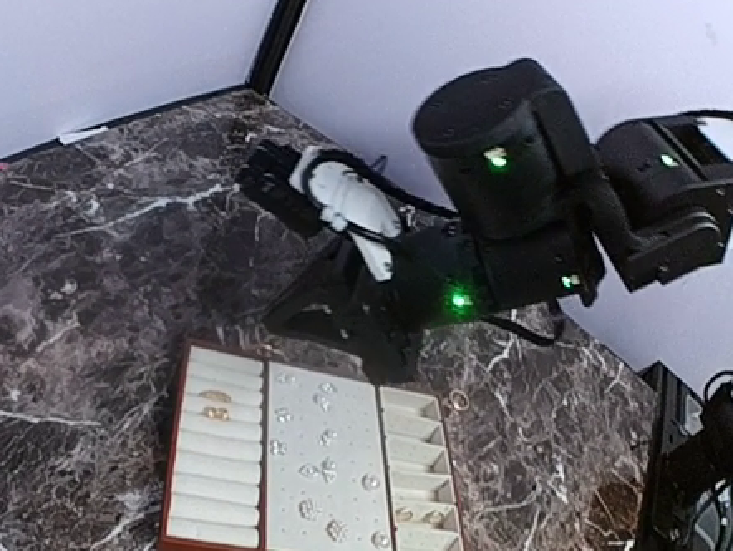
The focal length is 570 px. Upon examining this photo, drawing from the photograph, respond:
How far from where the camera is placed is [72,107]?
552 millimetres

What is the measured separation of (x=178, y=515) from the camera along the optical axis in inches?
11.86

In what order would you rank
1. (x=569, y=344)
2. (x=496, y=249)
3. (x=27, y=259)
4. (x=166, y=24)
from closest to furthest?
(x=496, y=249)
(x=27, y=259)
(x=166, y=24)
(x=569, y=344)

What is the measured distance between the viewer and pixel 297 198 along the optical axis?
0.922 feet

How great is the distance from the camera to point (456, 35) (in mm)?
707

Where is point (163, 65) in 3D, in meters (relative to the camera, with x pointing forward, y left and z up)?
(0.647, 0.245, 0.267)

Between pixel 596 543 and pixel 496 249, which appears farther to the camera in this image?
pixel 596 543

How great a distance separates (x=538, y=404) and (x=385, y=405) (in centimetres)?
20.2

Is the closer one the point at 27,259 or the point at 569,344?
the point at 27,259

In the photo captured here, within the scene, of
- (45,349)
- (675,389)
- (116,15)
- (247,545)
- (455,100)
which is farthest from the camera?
(675,389)

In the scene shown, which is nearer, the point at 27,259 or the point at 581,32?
the point at 27,259

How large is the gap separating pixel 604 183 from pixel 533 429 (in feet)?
1.103

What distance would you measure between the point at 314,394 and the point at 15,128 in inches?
16.09

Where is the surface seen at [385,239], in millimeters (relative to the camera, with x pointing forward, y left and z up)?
(306, -10, 19)

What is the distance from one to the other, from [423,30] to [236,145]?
30.0 cm

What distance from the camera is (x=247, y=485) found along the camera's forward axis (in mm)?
335

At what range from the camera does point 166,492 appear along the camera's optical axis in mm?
306

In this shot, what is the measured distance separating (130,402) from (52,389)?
0.056m

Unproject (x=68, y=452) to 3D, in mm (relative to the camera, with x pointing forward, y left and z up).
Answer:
(314, 188, -111)

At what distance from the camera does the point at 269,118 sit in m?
0.743

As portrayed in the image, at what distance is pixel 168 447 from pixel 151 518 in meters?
0.054

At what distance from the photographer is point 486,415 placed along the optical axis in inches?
20.07

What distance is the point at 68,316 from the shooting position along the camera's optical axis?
0.387 meters
